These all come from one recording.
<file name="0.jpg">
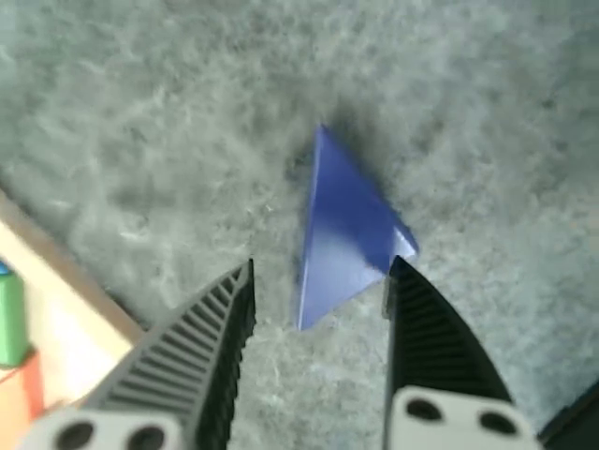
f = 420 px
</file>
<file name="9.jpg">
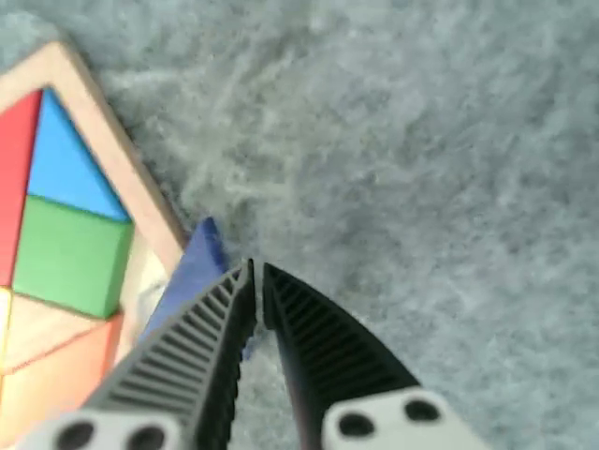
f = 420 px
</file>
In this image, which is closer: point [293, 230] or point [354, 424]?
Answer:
point [354, 424]
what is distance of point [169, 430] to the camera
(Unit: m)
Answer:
0.069
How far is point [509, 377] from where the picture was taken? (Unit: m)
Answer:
0.142
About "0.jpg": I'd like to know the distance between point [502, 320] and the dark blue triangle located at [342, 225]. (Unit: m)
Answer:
0.071
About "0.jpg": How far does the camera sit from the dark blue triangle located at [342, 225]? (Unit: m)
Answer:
0.122
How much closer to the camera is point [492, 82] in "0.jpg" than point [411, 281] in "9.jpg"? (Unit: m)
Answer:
0.025
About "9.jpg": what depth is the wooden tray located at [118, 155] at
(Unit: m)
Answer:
0.135
